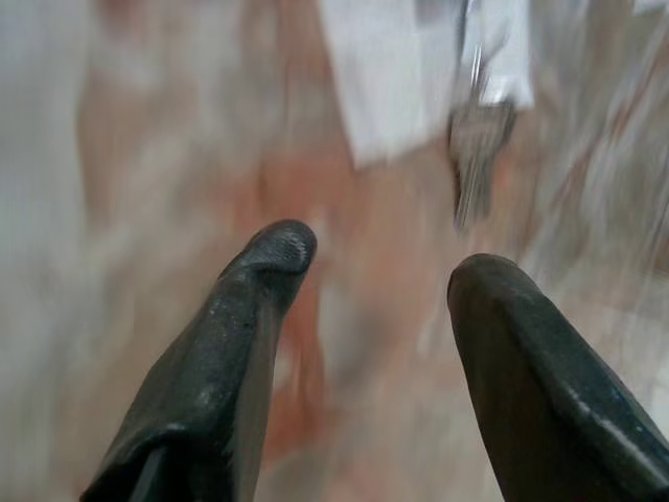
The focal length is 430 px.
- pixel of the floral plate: Not in view
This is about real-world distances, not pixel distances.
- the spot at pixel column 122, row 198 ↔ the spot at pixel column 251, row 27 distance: 0.055 m
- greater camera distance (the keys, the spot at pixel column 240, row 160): The keys
